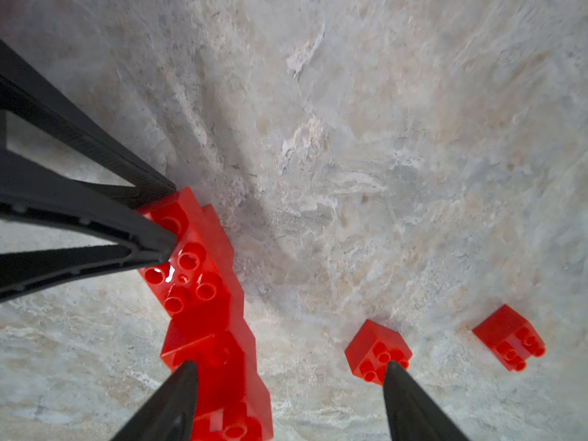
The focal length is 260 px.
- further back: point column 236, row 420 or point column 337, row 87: Point column 337, row 87
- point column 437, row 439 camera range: 6.0 centimeters
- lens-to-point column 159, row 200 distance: 12.1 centimeters
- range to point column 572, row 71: 14.9 centimeters
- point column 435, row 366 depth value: 21.5 centimeters
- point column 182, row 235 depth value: 10.9 centimeters
